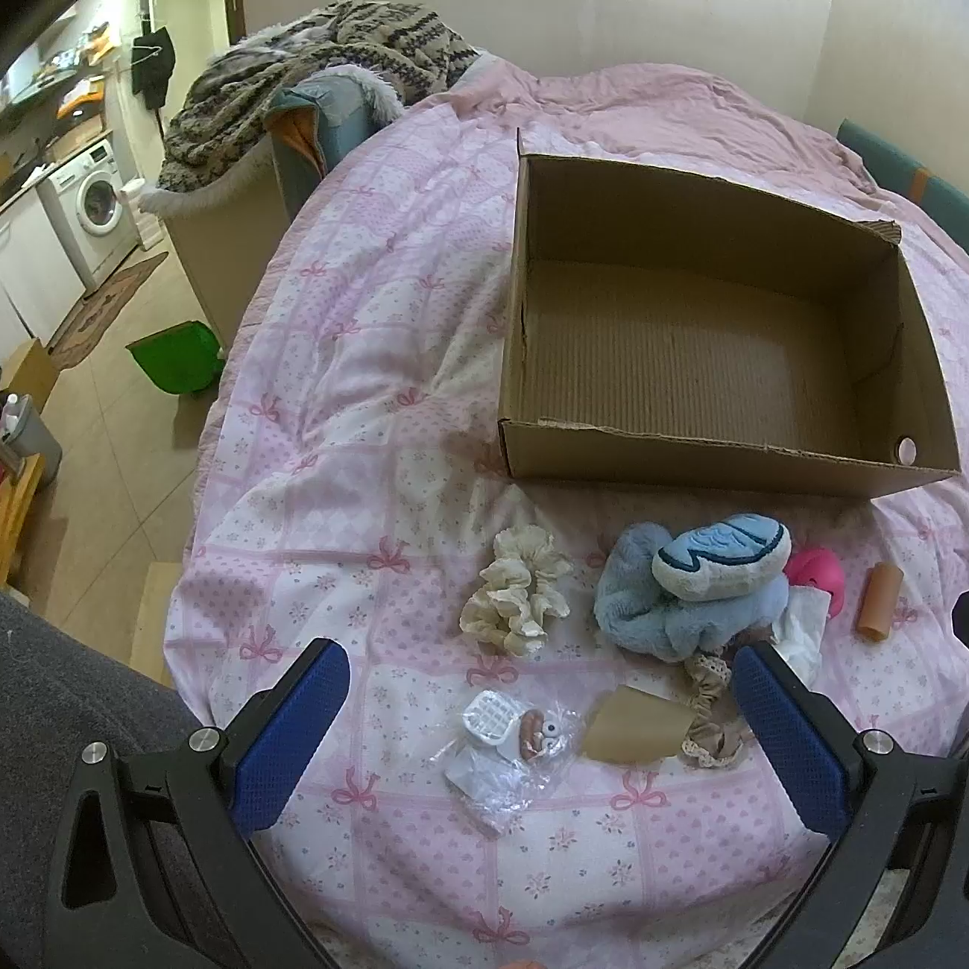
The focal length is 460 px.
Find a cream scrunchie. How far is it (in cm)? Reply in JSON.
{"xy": [519, 599], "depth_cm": 20.7}
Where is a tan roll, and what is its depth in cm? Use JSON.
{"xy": [880, 599], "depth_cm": 22.5}
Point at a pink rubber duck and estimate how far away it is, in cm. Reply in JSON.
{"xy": [818, 570], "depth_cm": 21.1}
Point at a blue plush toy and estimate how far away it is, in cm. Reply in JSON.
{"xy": [695, 589], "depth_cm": 18.2}
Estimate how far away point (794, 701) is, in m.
0.078
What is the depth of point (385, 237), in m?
0.366
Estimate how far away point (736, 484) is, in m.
0.258
